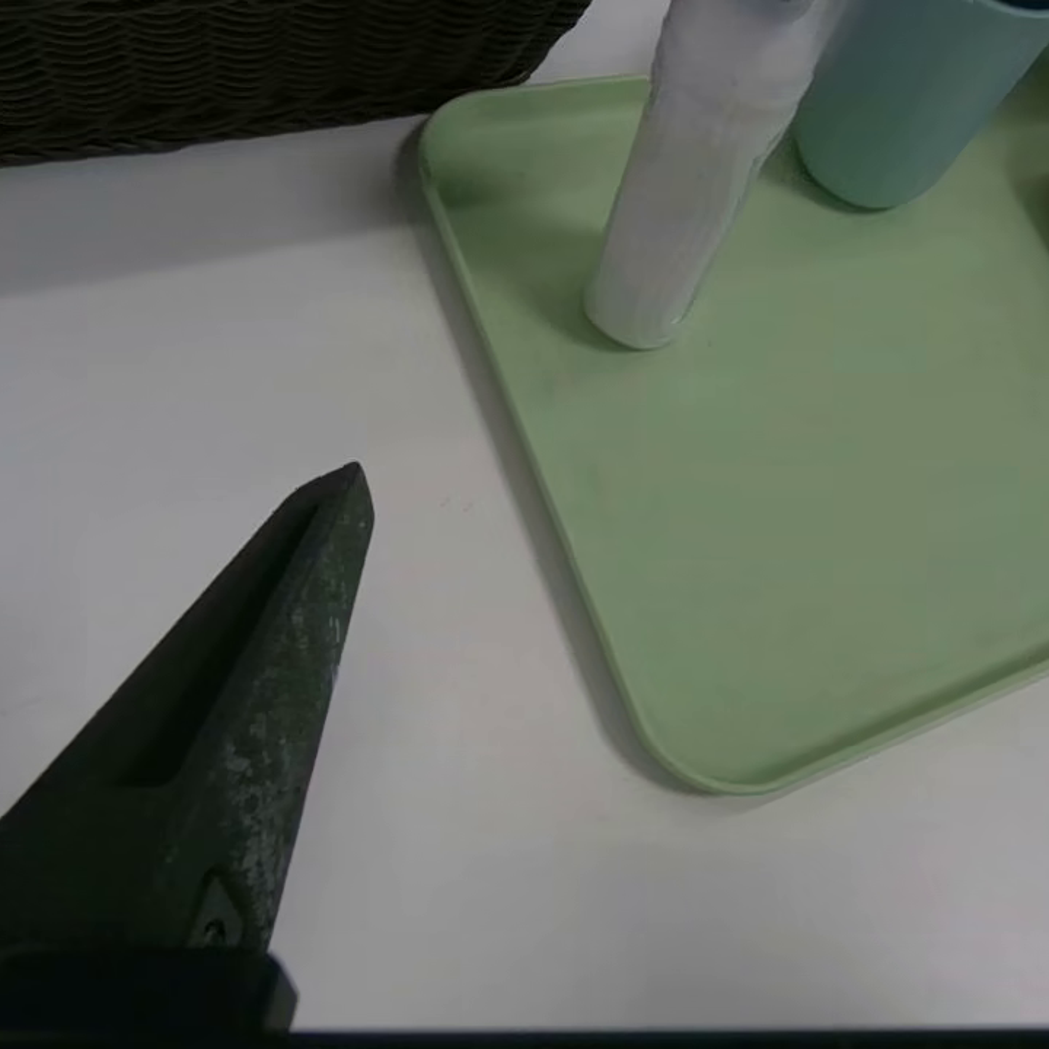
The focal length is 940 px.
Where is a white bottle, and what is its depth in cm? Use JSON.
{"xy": [740, 45], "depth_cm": 22.1}
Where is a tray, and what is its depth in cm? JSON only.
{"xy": [812, 468], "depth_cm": 33.4}
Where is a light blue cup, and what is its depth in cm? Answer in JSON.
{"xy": [928, 60], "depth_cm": 31.3}
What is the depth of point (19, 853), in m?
0.068
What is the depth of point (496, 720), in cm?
27.5
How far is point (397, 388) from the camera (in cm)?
31.0
